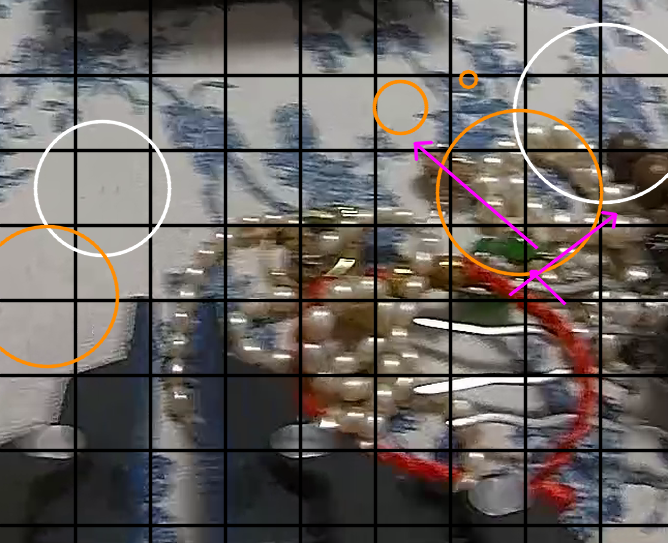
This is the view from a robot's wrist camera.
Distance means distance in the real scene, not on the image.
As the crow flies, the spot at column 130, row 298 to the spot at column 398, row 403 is 62 mm.
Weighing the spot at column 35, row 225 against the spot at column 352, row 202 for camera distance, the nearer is the spot at column 35, row 225.
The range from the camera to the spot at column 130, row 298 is 132 mm.
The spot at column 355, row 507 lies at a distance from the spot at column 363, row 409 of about 54 mm.
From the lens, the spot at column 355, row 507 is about 73 mm away.
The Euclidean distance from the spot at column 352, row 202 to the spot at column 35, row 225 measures 77 mm.
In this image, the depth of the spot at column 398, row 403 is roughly 131 mm.
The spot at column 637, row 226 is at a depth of 154 mm.
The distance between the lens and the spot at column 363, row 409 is 127 mm.
